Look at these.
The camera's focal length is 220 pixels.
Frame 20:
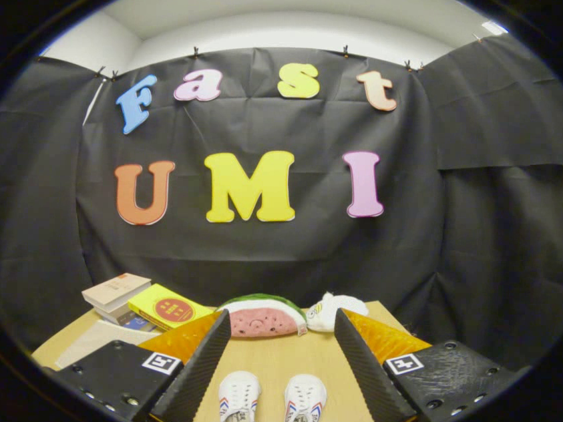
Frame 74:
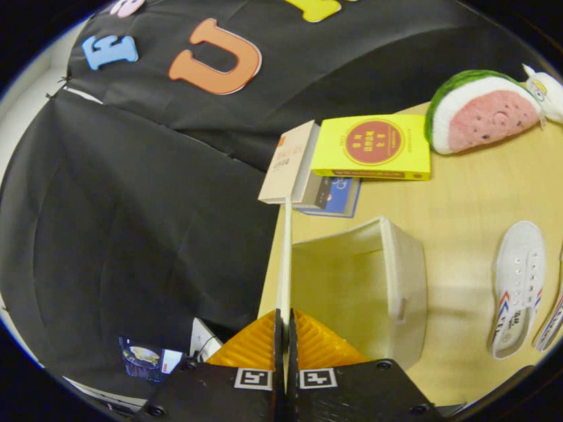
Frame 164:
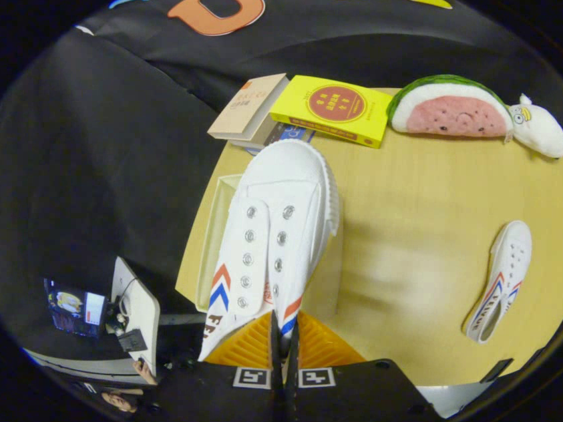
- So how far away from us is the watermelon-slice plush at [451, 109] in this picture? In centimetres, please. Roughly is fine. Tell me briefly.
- It's roughly 26 centimetres from the lens.
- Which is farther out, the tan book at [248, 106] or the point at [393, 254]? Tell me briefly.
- I think the tan book at [248, 106].
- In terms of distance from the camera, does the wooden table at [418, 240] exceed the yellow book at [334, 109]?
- no
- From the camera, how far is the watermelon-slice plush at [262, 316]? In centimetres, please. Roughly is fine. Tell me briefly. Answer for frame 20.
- Roughly 52 centimetres from the viewpoint.
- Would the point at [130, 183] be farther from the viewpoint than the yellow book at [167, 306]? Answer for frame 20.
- yes
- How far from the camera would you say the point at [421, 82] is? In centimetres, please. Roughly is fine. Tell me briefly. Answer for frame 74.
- 38 centimetres or so.
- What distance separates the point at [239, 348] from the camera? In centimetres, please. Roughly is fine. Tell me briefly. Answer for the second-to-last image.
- I'd say 9 centimetres.
